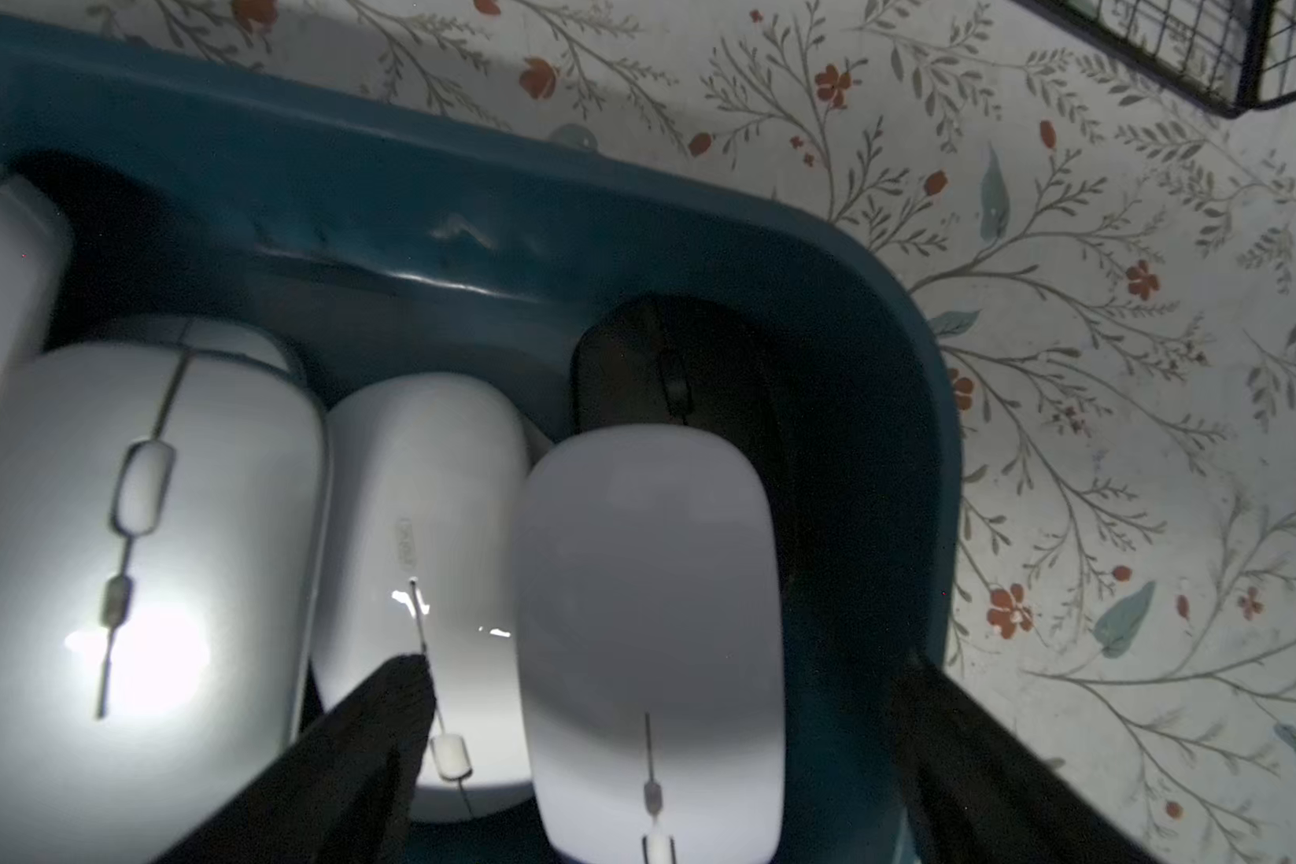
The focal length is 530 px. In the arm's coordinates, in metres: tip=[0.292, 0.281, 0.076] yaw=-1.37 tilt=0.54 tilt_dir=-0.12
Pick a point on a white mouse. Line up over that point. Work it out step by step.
White mouse: pixel (653, 575)
Going straight down, the gripper lands at: (656, 647)
Offset right in the picture: about 0.000 m
Offset up in the picture: about 0.014 m
Picture right, in the arm's axes = (cos(yaw), sin(yaw)) = (cos(-1.37), sin(-1.37)) = (0.199, -0.980)
Picture up, in the arm's axes = (-sin(yaw), cos(yaw)) = (0.980, 0.199)
Move = offset right * picture right + offset up * picture up = 0.000 * (0.199, -0.980) + 0.014 * (0.980, 0.199) = (0.014, 0.003) m
Goal = tip + move = (0.292, 0.281) + (0.014, 0.003) = (0.306, 0.284) m
Distance to move = sqrt(0.014^2 + 0.003^2) = 0.014 m
Lined up before moving (within 0.02 m)? 0.014 < 0.02, so yes
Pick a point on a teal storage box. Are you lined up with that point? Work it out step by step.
Teal storage box: pixel (440, 191)
Going straight down, the gripper lands at: (656, 647)
Offset right in the picture: about -0.046 m
Offset up in the picture: about 0.090 m
Picture right, in the arm's axes = (cos(yaw), sin(yaw)) = (cos(-1.37), sin(-1.37)) = (0.199, -0.980)
Picture up, in the arm's axes = (-sin(yaw), cos(yaw)) = (0.980, 0.199)
Move = offset right * picture right + offset up * picture up = -0.046 * (0.199, -0.980) + 0.090 * (0.980, 0.199) = (0.079, 0.063) m
Goal = tip + move = (0.292, 0.281) + (0.079, 0.063) = (0.371, 0.344) m
Distance to move = sqrt(0.079^2 + 0.063^2) = 0.101 m
Lined up (within 0.02 m)? 0.101 >= 0.02, so no
